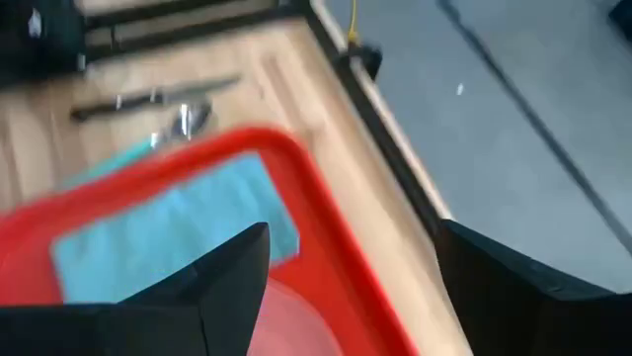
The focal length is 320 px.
point (435,127) or point (516,40) nearer to camera Answer: Point (435,127)
Of point (261,32) and point (340,153), is the latter farther from the camera? Write 1 for yes and 0 for no. Answer: 0
Do you think point (140,245) or point (441,159) is closer to the camera? Answer: Point (140,245)
What's the range from the camera to point (205,199)? [m] Answer: 0.360 meters
need distance point (205,199) to point (441,159)
[m] Answer: 1.291 meters
Distance of point (516,40) relative to point (435,127)? [m] Answer: 0.882 meters
